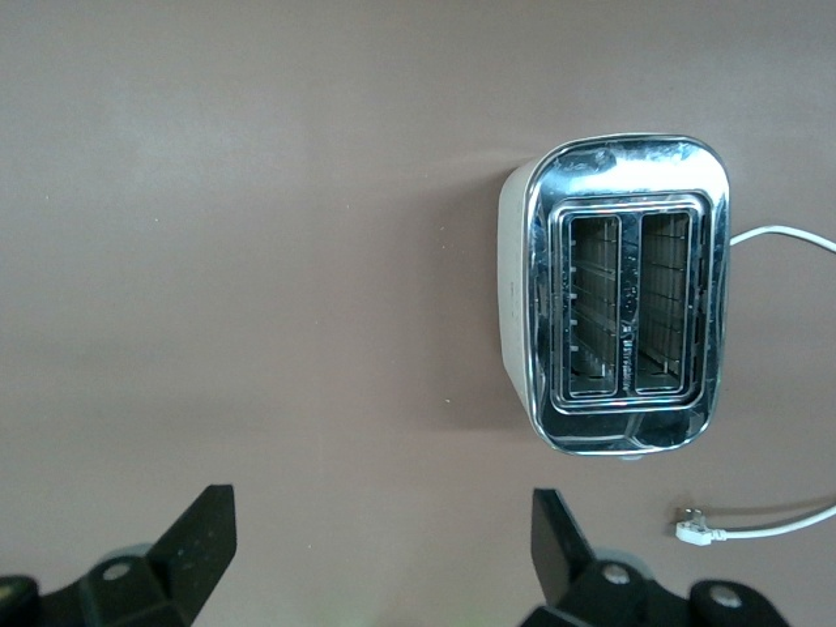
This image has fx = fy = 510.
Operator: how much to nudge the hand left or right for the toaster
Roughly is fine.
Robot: 17cm right.
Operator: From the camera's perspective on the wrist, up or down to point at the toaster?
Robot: Up.
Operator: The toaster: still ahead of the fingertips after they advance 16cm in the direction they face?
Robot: Yes.
